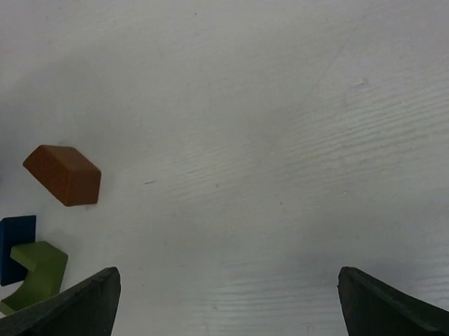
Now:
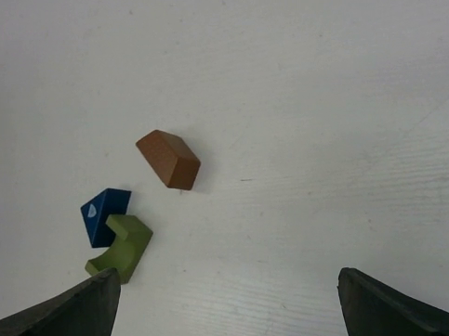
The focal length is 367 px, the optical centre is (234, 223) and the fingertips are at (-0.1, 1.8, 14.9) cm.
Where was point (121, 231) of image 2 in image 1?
[27, 263]
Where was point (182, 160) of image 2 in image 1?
[77, 173]
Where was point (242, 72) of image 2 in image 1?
[123, 66]
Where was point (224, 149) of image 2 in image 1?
[122, 153]
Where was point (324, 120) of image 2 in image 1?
[217, 105]
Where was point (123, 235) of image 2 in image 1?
[31, 267]
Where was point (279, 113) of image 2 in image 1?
[170, 105]
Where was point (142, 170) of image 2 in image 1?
[38, 191]
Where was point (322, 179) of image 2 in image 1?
[226, 168]
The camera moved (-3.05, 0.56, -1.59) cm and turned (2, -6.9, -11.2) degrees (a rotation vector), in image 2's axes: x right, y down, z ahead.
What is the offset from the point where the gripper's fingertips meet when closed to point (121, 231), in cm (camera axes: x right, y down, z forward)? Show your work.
Match in image 1: (27, 263)
Lens distortion: small
Without the rotation = (27, 263) rotated by (-2, 6.9, 11.2) degrees = (76, 239)
Parallax in x = 76 - 121 = -45 px
Pixels from centre = 76 - 234 = -158 px
Depth = (focal length · move right - pixels from centre · move ahead) / parallax = (367 · (-3.05) - (-158) · (-1.59)) / (-45) = (-1119.35 - 251.22) / (-45) = -1370.57 / (-45) = 30.5 cm
Right of the camera = (x - centre x) · depth / focal length = (121 - 234) · 30.5 / 367 = -9.4 cm
Down from the camera = (y - centre y) · depth / focal length = (231 - 223) · 30.5 / 367 = 0.7 cm
From the fingertips = (right, down, depth) - fingertips = (-9.4, 0.7, 30.5) - (-0.1, 1.8, 14.9) = (-9.3, -1.1, 15.6) cm
Is that point where the fingertips would close? no
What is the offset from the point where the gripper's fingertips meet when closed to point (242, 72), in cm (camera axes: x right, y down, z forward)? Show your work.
Match in image 1: (123, 66)
Lens distortion: small
Without the rotation = (123, 66) rotated by (-2, 6.9, 11.2) degrees = (201, 71)
Parallax in x = 201 - 242 = -41 px
Pixels from centre = 201 - 234 = -33 px
Depth = (focal length · move right - pixels from centre · move ahead) / parallax = (367 · (-3.05) - (-33) · (-1.59)) / (-41) = (-1119.35 - 52.47) / (-41) = -1171.82 / (-41) = 28.6 cm
Right of the camera = (x - centre x) · depth / focal length = (242 - 234) · 28.6 / 367 = 0.6 cm
Down from the camera = (y - centre y) · depth / focal length = (72 - 223) · 28.6 / 367 = -11.8 cm
From the fingertips = (right, down, depth) - fingertips = (0.6, -11.8, 28.6) - (-0.1, 1.8, 14.9) = (0.7, -13.6, 13.7) cm
Is that point where the fingertips would close? no
